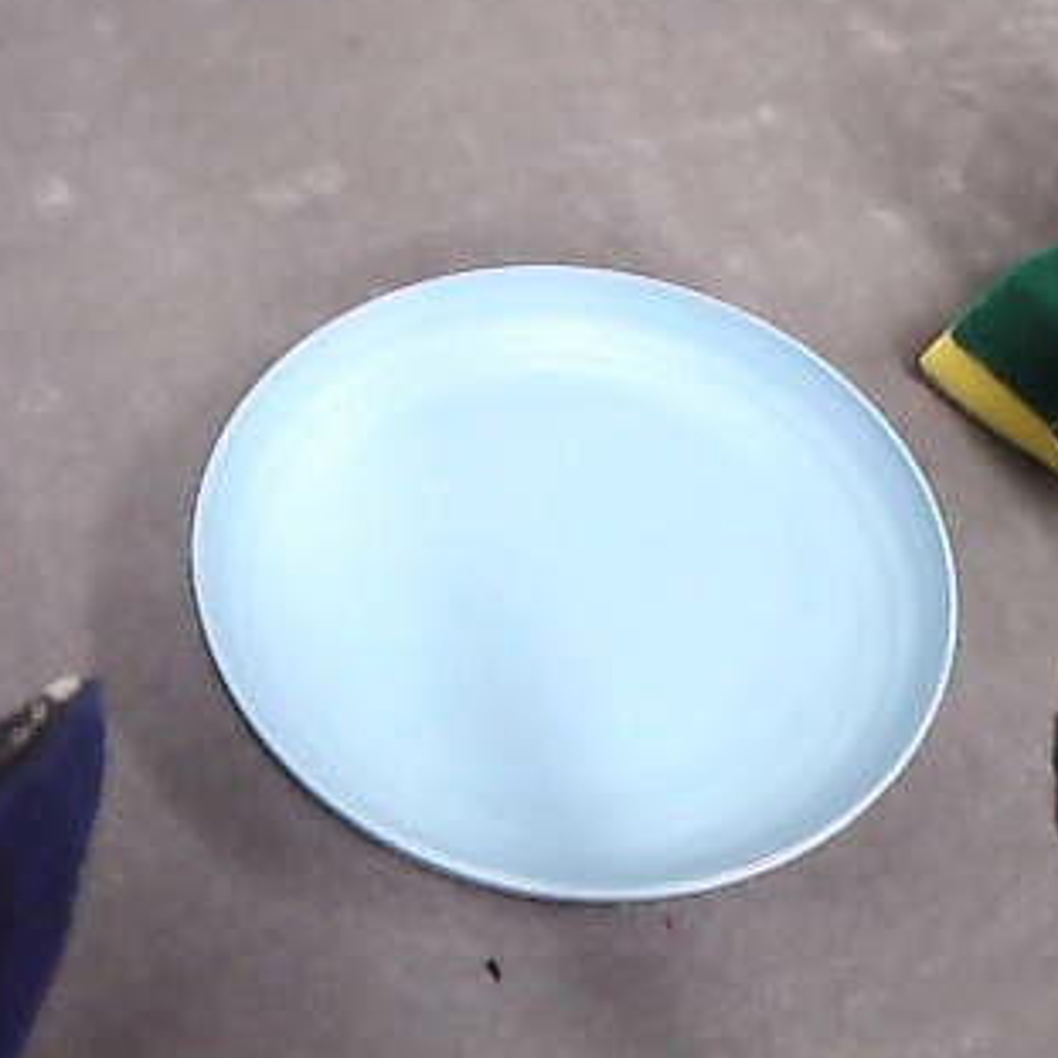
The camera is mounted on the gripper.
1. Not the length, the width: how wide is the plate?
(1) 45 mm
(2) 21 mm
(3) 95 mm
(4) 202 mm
(4)
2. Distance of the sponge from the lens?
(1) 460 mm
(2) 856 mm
(1)
